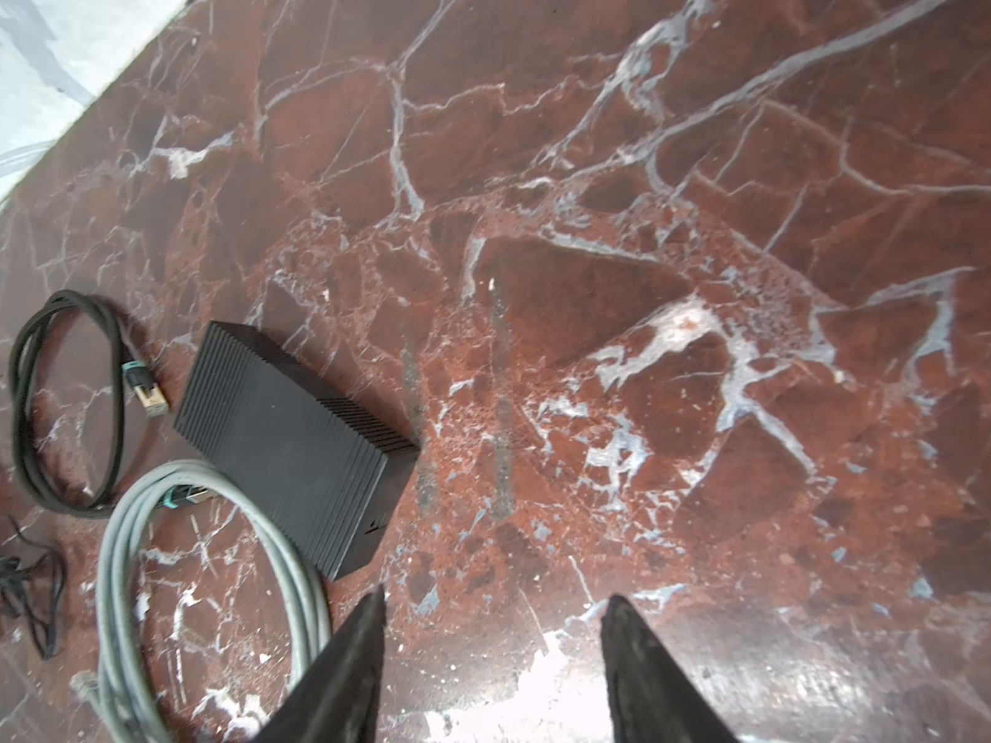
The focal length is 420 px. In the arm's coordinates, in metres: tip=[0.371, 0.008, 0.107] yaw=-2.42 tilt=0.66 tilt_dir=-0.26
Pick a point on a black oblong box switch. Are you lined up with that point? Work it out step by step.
Black oblong box switch: pixel (311, 455)
Where the gripper would land, going straight down: (572, 510)
Gap right in the image ≈ -0.124 m
Gap up in the image ≈ 0.021 m
Image right, in the arm's axes = (cos(yaw), sin(yaw)) = (cos(-2.42), sin(-2.42)) = (-0.751, -0.661)
Image up, in the arm's axes = (-sin(yaw), cos(yaw)) = (0.661, -0.751)
Move = gap right × image right + gap up × image up = -0.124 × (-0.751, -0.661) + 0.021 × (0.661, -0.751) = (0.107, 0.066) m
Goal = tip + move = (0.371, 0.008) + (0.107, 0.066) = (0.478, 0.074) m
Length of the move = √(0.107² + 0.066²) = 0.126 m
Lined up (within 0.02 m)? 0.126 ≥ 0.02, so no
